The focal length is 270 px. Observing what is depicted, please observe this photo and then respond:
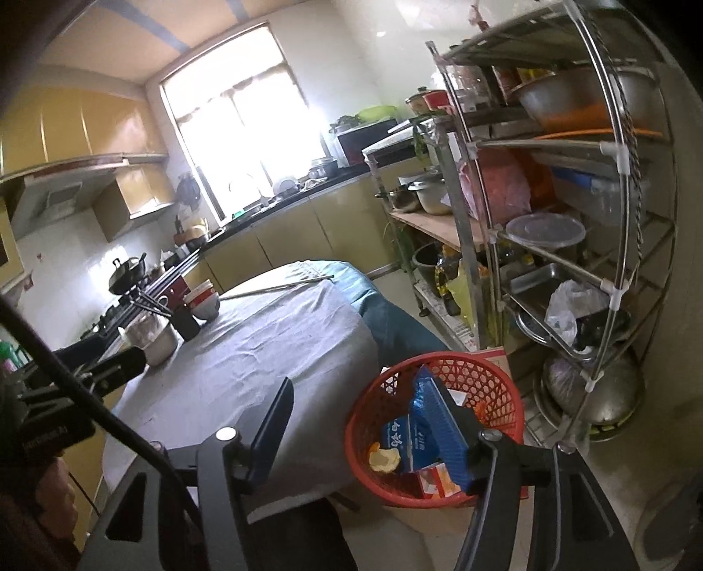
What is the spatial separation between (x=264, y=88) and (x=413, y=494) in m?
2.652

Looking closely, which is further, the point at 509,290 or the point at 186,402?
the point at 509,290

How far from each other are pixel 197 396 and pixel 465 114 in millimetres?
792

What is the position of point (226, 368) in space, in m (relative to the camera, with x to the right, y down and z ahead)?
(-0.272, 0.124, 0.513)

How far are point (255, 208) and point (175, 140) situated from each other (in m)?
1.169

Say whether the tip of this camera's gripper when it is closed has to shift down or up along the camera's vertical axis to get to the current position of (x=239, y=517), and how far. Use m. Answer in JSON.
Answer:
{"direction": "down", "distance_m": 0.019}

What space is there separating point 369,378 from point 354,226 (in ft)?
4.879

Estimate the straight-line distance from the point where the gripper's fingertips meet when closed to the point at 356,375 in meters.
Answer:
0.271

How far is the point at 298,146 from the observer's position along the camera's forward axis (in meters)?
1.972

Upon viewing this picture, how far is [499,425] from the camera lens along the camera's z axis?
0.330 meters

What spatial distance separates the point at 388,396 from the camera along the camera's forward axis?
0.418m

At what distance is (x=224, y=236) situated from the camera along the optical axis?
5.412 feet

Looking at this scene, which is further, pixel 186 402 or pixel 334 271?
pixel 334 271

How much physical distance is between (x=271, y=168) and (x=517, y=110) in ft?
6.878

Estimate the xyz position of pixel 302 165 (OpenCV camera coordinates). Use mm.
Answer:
(-457, -1236, 2058)

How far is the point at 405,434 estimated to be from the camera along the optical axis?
354 millimetres

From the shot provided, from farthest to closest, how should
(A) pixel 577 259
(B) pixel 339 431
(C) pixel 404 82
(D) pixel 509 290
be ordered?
(C) pixel 404 82 > (A) pixel 577 259 > (D) pixel 509 290 > (B) pixel 339 431

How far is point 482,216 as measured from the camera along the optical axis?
0.499 meters

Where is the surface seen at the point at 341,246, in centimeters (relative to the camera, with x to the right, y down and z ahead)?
(-9.5, -42.5, 179.1)

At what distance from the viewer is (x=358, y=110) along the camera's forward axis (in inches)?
71.32

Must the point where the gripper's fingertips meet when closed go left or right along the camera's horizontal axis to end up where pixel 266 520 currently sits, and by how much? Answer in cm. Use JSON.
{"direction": "left", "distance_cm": 11.5}

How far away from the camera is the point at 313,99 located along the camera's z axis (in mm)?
1727

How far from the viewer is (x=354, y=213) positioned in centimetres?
170.3

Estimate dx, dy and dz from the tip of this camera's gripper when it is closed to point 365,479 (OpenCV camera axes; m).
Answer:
(0.011, 0.166, 0.148)

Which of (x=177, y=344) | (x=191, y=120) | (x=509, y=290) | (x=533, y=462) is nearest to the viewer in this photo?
(x=533, y=462)

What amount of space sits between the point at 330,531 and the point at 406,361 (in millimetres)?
283

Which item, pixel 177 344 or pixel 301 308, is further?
pixel 177 344
